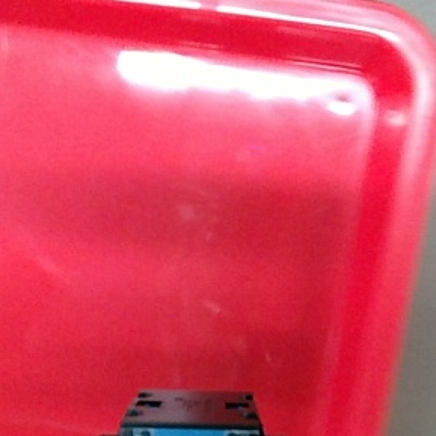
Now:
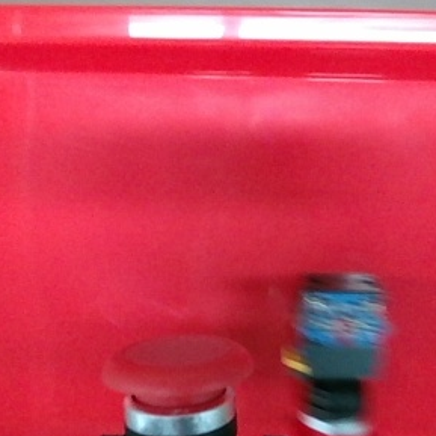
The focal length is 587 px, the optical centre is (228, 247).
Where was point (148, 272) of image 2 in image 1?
[18, 224]
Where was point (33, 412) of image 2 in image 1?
out of view
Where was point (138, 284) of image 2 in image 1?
[7, 235]
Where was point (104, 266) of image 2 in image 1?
out of view
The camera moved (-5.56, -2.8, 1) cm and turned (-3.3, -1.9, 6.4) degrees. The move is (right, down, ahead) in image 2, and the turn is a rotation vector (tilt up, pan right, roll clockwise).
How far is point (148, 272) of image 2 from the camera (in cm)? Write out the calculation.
Match in image 1: (18, 224)
Lens distortion: small
Corrected for the turn = (18, 224) rotated by (3.3, 1.9, -6.4) degrees = (36, 213)
Shift in x = 36 - 148 = -112 px
Pixels from centre = 36 - 228 = -192 px
Depth = (focal length × move right - pixels from centre × move ahead) / shift = (587 × (-5.56) - (-192) × 1) / (-112) = (-3263.72 - (-192)) / (-112) = -3071.72 / (-112) = 27.4 cm
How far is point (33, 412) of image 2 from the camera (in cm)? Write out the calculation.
Match in image 1: out of view, so can't triangulate
Depth ≈ 29.7 cm
